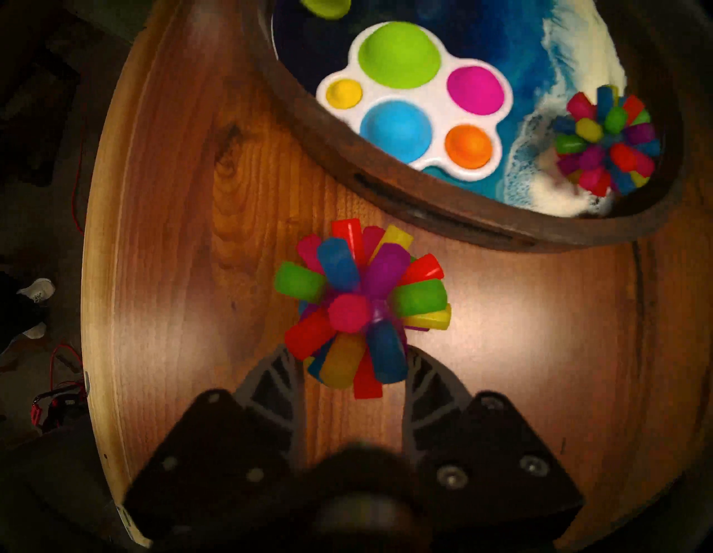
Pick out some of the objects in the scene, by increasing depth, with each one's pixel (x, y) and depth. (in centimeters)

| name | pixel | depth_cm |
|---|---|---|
| wooden oval tray | [427, 201] | 14.2 |
| white pop fidget toy | [399, 88] | 17.6 |

